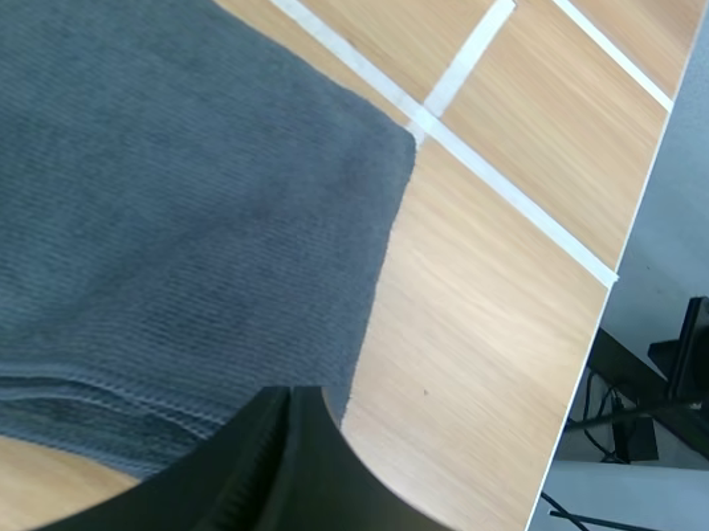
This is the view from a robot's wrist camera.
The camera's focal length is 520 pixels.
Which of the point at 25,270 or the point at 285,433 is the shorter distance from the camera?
The point at 285,433.
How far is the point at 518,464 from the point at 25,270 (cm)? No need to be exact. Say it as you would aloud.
Twenty-two centimetres.
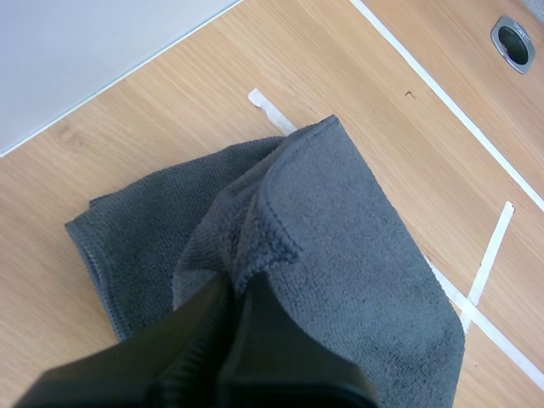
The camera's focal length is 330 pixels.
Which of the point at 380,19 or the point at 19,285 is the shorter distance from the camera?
The point at 19,285.
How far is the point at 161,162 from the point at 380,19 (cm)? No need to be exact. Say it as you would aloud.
Twenty-six centimetres.
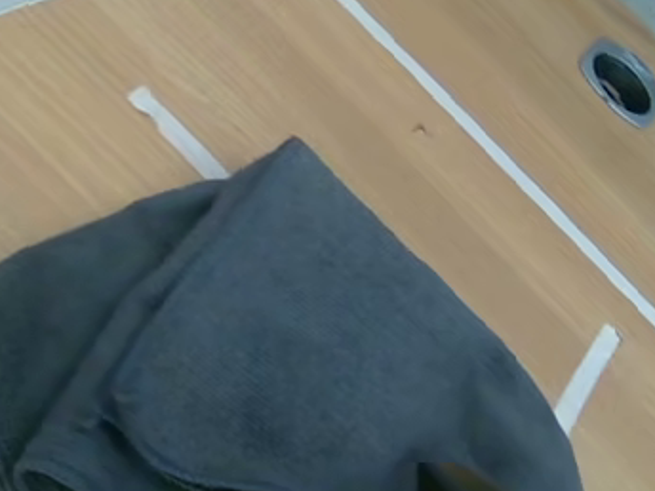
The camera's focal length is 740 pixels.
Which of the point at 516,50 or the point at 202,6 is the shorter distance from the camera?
The point at 202,6.
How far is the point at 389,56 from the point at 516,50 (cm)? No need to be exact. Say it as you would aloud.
Twelve centimetres.
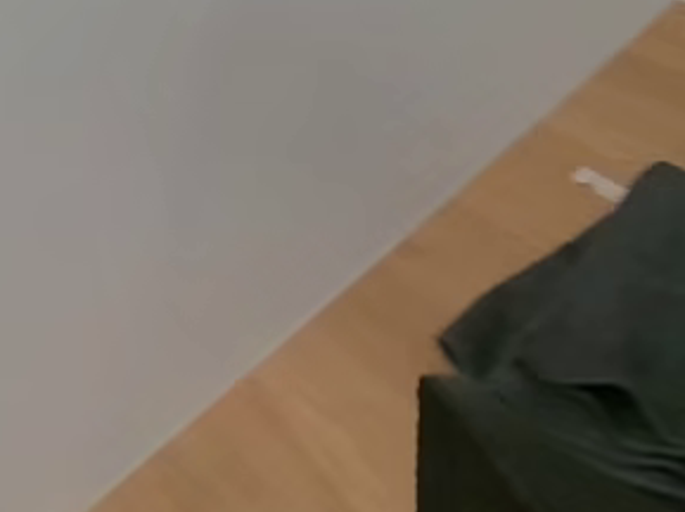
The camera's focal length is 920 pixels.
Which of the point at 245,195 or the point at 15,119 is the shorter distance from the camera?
The point at 15,119.
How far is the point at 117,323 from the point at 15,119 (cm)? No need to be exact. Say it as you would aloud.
Fifteen centimetres.
